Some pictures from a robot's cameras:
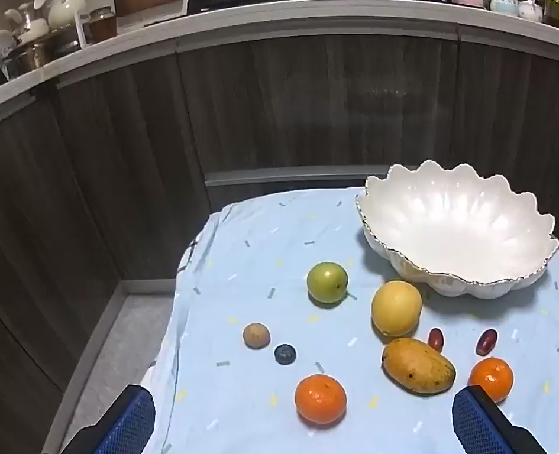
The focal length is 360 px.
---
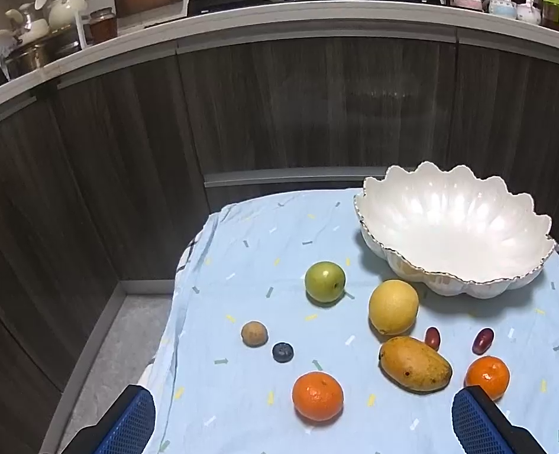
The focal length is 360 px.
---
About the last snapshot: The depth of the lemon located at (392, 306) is 14.0 inches.
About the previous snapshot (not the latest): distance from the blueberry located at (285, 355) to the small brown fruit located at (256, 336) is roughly 1.5 inches
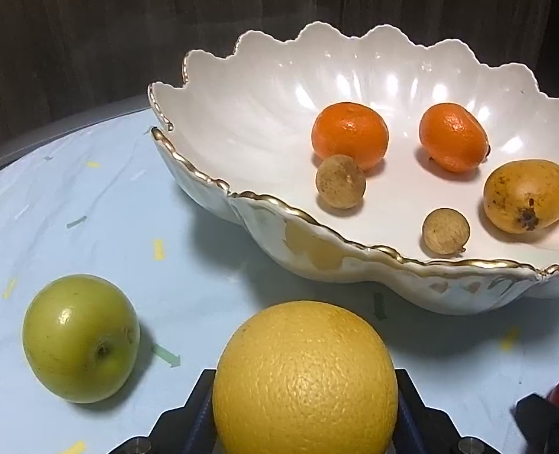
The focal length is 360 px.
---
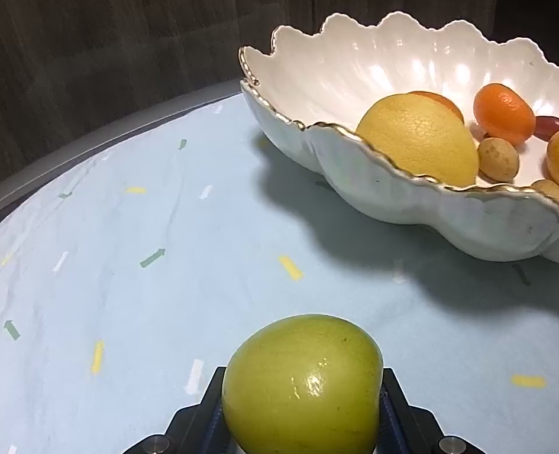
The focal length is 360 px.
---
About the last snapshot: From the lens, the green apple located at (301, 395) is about 3.0 inches away.
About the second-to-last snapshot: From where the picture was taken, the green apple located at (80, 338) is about 4.1 inches away.
